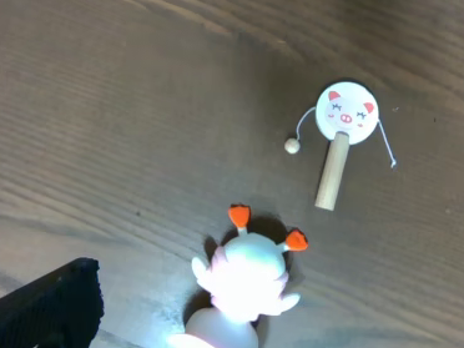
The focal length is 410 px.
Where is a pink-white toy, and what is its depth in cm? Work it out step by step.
Location: (245, 275)
Opposite edges: (197, 279), (292, 306)
Apparent size = √((292 − 197)² + (306 − 279)²) = 99 px
Physical size ≈ 6.9 cm
Distance = focal length × physical size ÷ apparent size = 410 × 6.9 ÷ 99 = 28.6 cm
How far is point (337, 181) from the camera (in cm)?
31.2
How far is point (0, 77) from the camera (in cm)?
32.0
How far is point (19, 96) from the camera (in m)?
0.319
